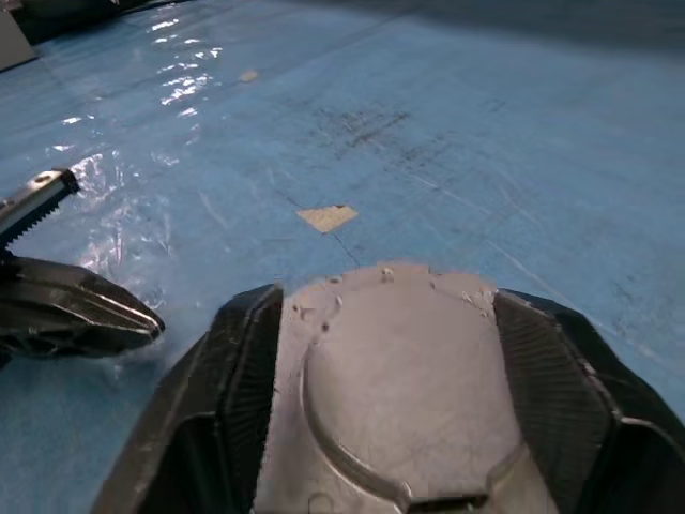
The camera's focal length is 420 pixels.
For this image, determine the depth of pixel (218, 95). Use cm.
39.7
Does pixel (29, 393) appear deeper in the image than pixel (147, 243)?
no
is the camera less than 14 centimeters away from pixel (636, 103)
no
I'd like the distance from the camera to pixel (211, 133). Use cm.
34.0
